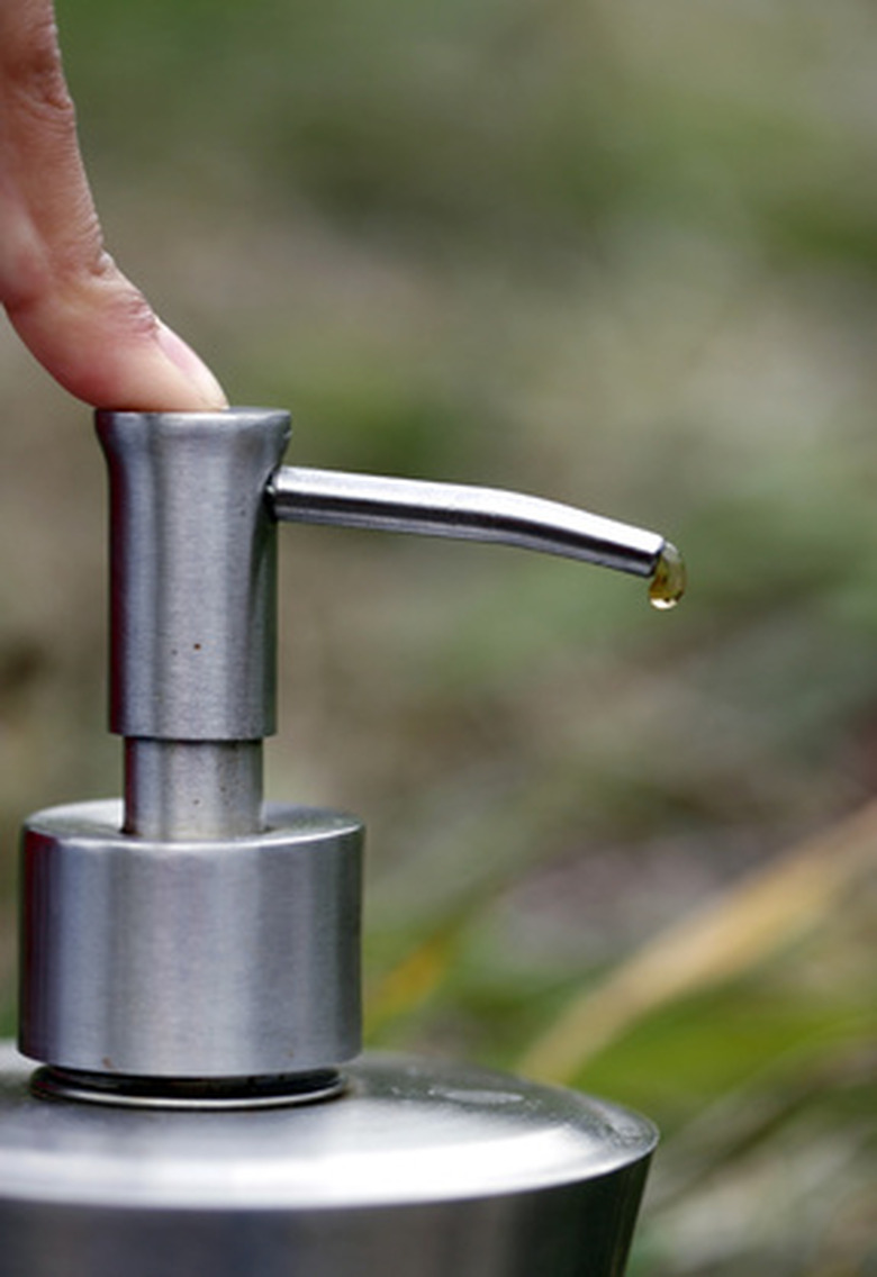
measured distance the pump nozzle at [479, 519] to the dispenser pump at [195, 838]: 4.1 cm
the dispenser pump at [195, 838] camera depth: 39.7 cm
the pump nozzle long side: 3.9 cm
est. length of the dispenser pump at [195, 838]: 6.7 cm
width across the pump nozzle: 0.5 cm
real length of the metal threading ring: 3.0 cm
